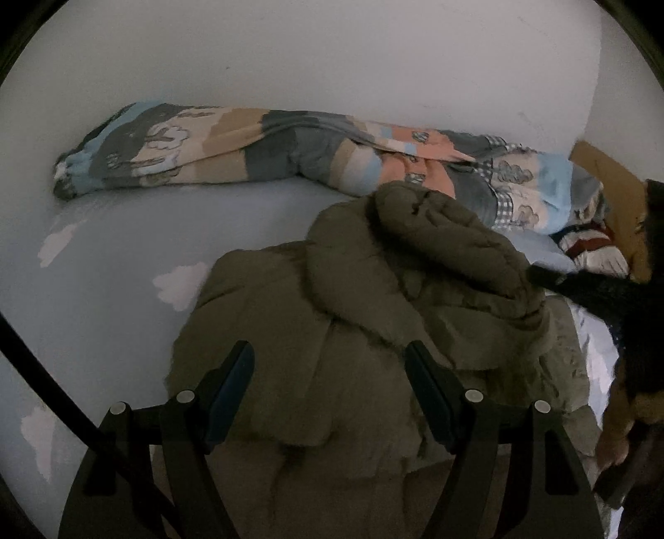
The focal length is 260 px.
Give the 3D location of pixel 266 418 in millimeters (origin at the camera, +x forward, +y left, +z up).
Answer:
(137, 40, -87)

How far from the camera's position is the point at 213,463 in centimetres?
13.0

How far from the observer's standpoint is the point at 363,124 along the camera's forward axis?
1.817 feet

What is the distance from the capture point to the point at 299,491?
0.130 m

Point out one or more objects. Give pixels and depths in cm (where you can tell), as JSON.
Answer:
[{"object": "sheet", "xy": [104, 290]}, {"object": "jacket", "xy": [374, 299], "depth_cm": 20.7}, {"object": "rolled-up patterned quilt", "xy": [249, 145], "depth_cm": 44.8}, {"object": "white wall", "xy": [332, 54]}]

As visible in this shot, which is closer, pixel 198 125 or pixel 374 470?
pixel 374 470

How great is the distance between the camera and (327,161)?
0.472 m

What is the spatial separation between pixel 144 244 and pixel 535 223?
85.6 centimetres

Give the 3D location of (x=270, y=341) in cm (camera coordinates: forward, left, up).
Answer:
(17.7, 4.3, -4.6)

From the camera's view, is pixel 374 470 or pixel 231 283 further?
pixel 231 283

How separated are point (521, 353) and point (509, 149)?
66.5cm

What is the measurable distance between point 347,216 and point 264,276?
108mm

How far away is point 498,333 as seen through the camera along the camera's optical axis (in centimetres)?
17.3

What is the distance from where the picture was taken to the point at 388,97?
2.421 ft

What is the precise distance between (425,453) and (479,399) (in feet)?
0.356

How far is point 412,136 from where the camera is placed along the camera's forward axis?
550 millimetres

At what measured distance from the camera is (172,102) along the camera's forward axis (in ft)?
2.285
